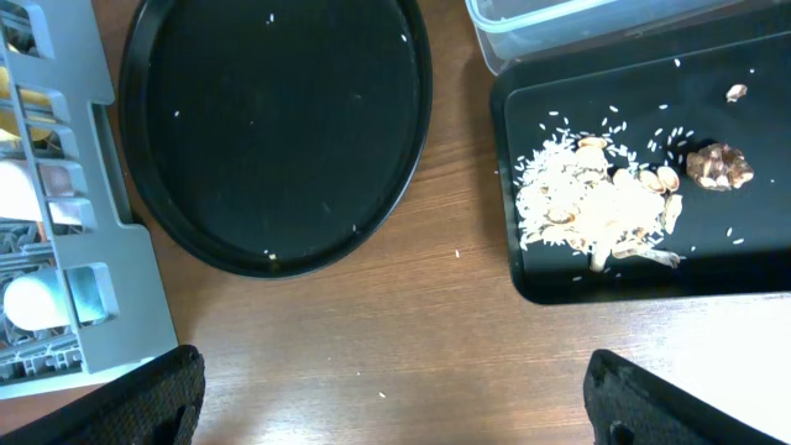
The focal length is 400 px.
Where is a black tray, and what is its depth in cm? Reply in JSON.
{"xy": [624, 74], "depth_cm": 31.6}
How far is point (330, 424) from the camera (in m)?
0.422
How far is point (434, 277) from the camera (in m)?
0.376
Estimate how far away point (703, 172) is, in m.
0.283
